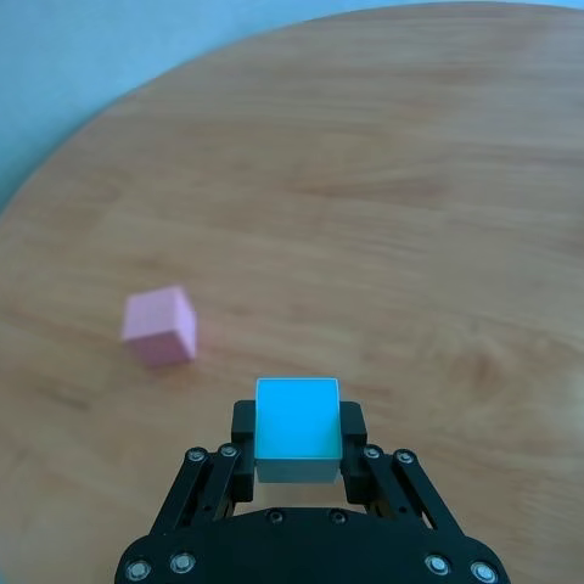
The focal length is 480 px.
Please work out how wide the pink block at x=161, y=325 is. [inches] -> 1.7
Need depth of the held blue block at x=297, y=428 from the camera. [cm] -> 16.3
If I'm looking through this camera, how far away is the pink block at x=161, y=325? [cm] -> 24.8
